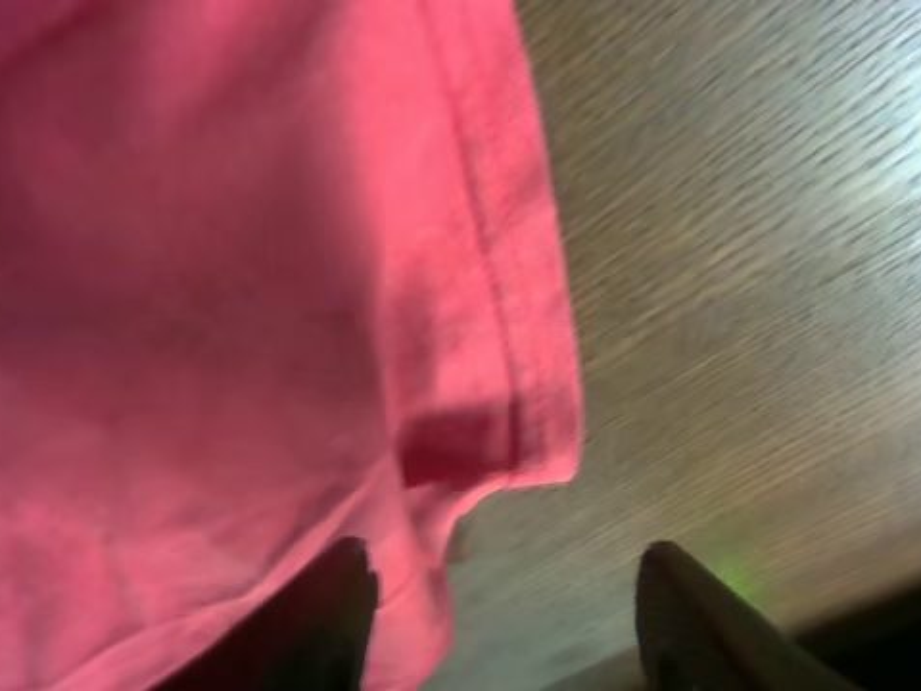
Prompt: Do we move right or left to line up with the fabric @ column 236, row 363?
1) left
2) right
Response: 1

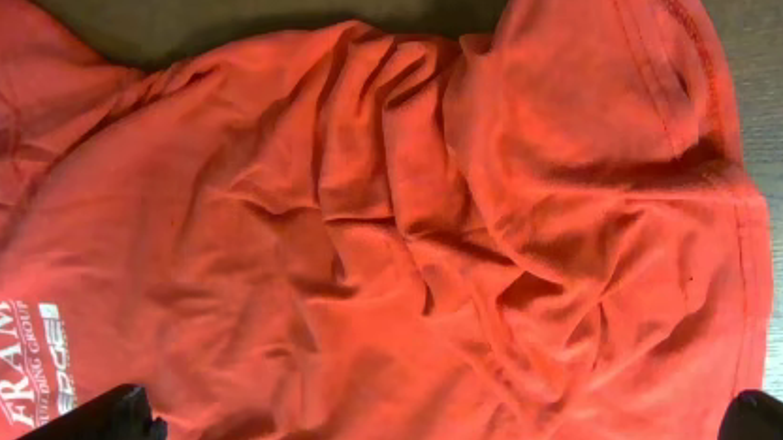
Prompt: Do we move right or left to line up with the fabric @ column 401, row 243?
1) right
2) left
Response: 2

